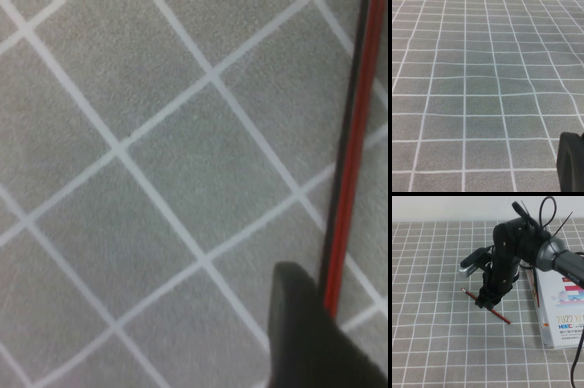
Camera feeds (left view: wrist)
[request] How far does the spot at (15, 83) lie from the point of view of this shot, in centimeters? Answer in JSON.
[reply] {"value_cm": 16.2}
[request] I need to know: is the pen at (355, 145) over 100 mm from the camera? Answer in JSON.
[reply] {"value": true}
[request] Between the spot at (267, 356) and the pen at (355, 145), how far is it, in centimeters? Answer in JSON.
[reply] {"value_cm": 7.8}
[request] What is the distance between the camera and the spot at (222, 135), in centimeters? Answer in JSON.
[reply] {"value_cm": 16.3}
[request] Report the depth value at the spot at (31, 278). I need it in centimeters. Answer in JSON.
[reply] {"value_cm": 17.3}
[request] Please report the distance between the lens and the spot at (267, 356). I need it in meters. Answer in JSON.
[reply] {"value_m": 0.174}
